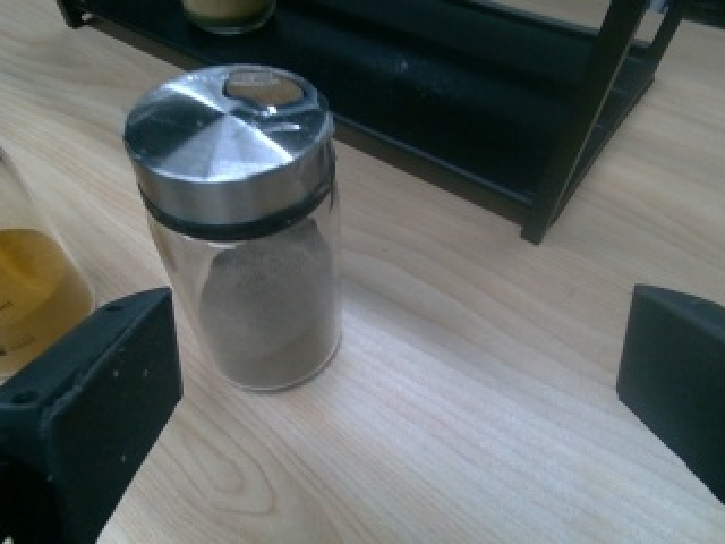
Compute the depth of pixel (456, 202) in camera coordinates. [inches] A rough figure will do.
11
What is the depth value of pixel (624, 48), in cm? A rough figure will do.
18
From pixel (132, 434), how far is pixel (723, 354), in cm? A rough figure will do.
9
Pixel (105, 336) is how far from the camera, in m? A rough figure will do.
0.07
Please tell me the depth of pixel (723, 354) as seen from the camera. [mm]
75
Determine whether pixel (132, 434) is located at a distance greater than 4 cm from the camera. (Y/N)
Y
